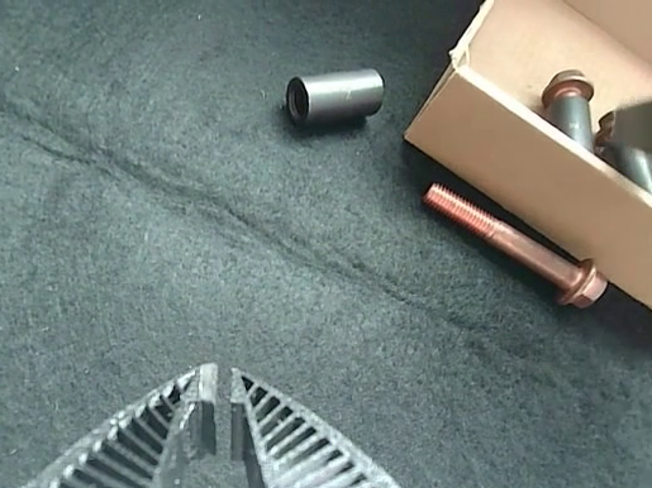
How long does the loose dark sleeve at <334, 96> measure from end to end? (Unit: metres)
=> 0.038 metres
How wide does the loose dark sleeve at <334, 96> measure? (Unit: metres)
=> 0.020 metres
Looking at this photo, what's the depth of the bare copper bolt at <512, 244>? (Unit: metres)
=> 0.223 metres
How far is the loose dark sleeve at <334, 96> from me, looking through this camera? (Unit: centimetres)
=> 21.5 centimetres
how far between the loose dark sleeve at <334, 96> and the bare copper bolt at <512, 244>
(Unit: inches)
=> 3.5 inches
